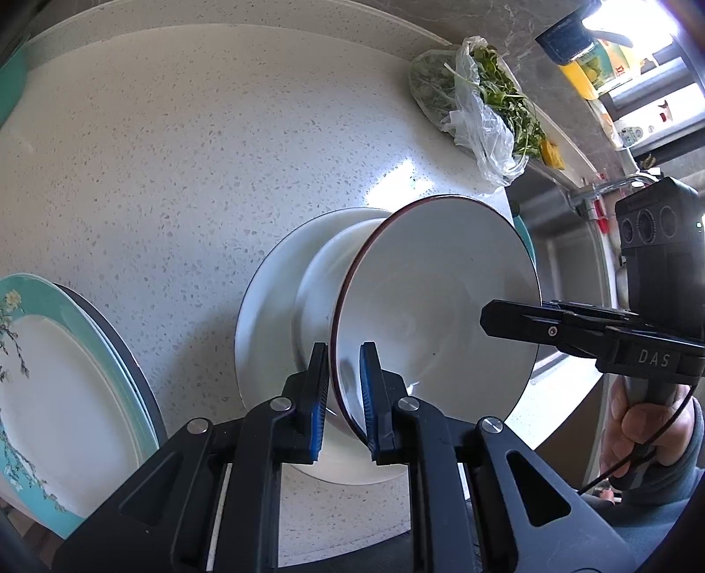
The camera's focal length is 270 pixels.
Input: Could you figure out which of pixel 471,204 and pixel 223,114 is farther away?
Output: Pixel 223,114.
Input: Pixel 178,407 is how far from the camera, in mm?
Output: Around 155 mm.
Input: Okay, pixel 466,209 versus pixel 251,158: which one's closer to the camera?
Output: Pixel 466,209.
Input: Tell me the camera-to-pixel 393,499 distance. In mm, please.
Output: Around 213 mm.
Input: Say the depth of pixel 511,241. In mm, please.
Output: Around 118 mm.
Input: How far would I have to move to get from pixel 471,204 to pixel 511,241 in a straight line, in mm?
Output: Around 33 mm.
